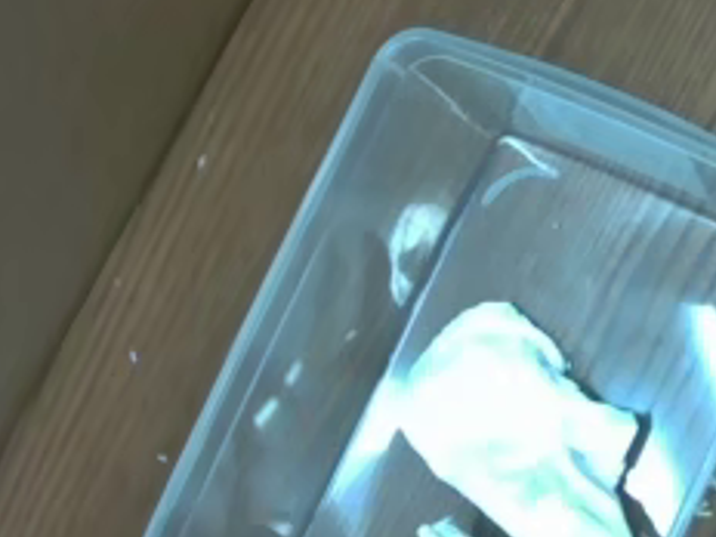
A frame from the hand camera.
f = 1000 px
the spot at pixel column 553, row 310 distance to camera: 44.7 cm.
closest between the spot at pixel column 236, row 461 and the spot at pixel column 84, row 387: The spot at pixel column 236, row 461.
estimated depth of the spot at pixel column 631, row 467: 41.5 cm.
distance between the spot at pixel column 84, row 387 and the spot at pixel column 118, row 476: 5.4 cm.
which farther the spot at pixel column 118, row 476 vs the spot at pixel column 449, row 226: The spot at pixel column 118, row 476.
